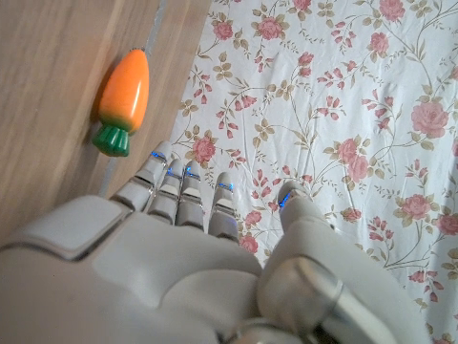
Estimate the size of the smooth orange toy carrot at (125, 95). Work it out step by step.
True size ≈ 9.3 cm
Edge pixels: (106, 154), (141, 50)
Apparent size = √((141 - 106)² + (154 - 50)²) = 110 px
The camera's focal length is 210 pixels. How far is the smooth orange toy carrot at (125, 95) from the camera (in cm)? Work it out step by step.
Distance = focal length · true size / apparent size = 210 · 9.3 / 110 = 17.8 cm
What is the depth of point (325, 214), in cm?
52.7
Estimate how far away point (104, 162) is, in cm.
22.8
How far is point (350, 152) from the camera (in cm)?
53.1
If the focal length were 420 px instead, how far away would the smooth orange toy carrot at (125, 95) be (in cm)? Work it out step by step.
Distance = focal length · true size / apparent size = 420 · 9.3 / 110 = 35.5 cm
